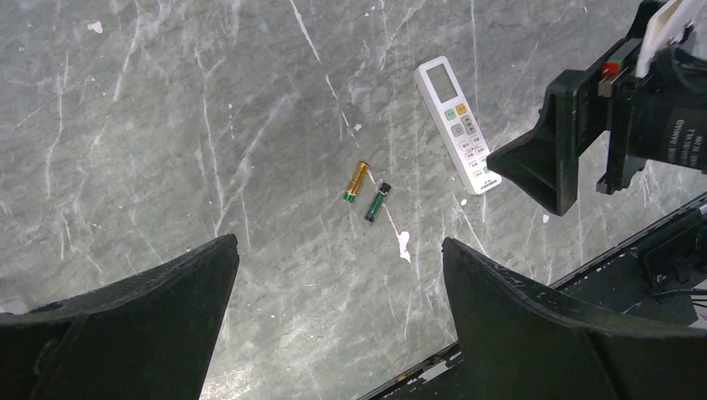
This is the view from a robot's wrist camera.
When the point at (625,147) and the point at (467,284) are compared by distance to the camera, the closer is the point at (467,284).
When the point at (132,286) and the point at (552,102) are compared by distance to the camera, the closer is the point at (132,286).
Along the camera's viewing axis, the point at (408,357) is 37.9 cm out.
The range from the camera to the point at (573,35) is 43.3 cm.
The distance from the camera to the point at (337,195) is 36.8 cm.
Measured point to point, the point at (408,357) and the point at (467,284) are 29.7 cm apart.
